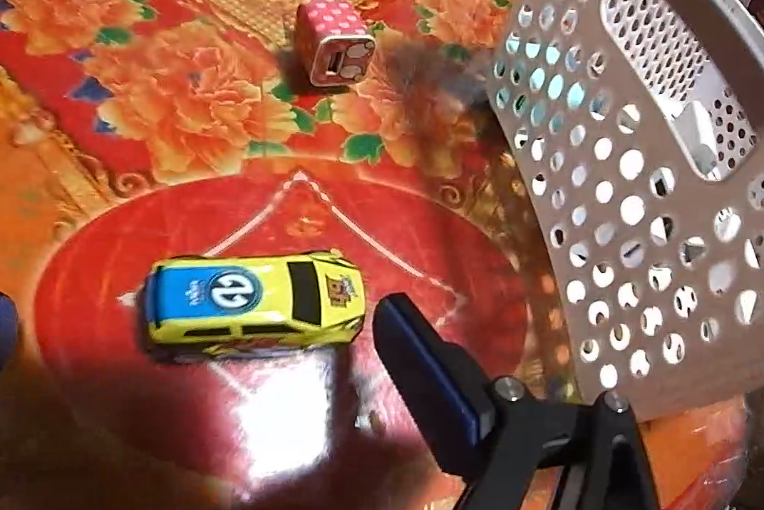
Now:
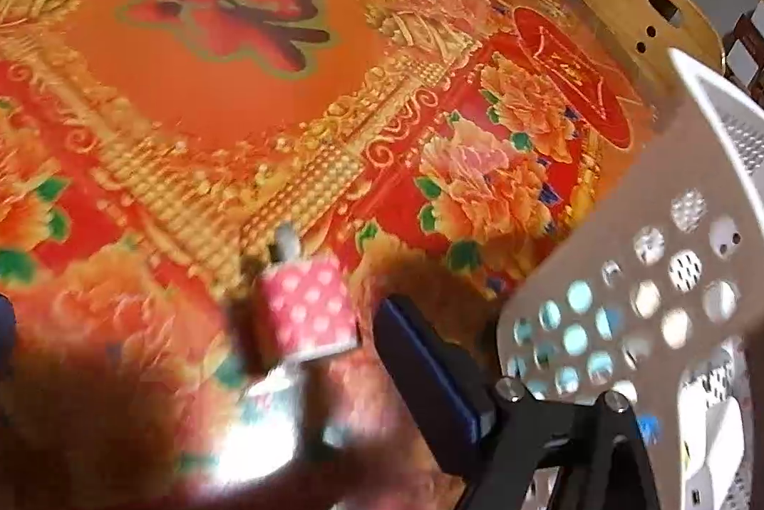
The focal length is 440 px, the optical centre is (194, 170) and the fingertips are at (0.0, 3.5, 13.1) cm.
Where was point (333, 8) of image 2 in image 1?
out of view
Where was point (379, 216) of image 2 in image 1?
[385, 19]
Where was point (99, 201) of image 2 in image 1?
[178, 1]
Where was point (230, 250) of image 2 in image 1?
[276, 26]
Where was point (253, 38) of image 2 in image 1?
out of view
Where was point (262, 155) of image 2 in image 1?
out of view
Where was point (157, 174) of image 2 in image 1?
out of view
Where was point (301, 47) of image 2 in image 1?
out of view
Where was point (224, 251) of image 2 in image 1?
[272, 26]
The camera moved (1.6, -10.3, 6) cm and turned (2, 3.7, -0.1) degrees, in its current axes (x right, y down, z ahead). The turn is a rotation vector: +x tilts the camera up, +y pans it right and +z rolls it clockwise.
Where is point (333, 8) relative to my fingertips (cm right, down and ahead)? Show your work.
In image 1: out of view, so can't triangulate
Depth by eye ≈ 28.7 cm
Right of the camera ≈ 9.9 cm
Down from the camera ≈ -11.5 cm
Offset = (right, down, depth) - fingertips = (9.9, -11.5, 28.7) - (0.0, 3.5, 13.1) = (9.9, -15.0, 15.6) cm
Between the fingers? no
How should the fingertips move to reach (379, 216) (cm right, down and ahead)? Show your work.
In image 1: (385, 19)
Lens distortion: too large to triangulate
Depth by eye ≈ 18.7 cm
Right of the camera ≈ 8.4 cm
Down from the camera ≈ 2.1 cm
Offset = (right, down, depth) - fingertips = (8.4, 2.1, 18.7) - (0.0, 3.5, 13.1) = (8.4, -1.4, 5.6) cm
Between the fingers? no
